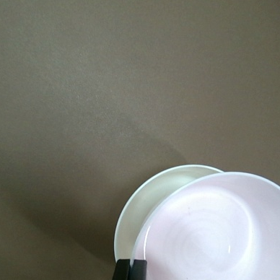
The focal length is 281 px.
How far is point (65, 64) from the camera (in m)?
0.226
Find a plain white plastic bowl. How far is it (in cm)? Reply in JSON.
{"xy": [157, 192], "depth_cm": 23.9}
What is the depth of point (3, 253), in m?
0.229
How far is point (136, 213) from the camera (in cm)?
23.7
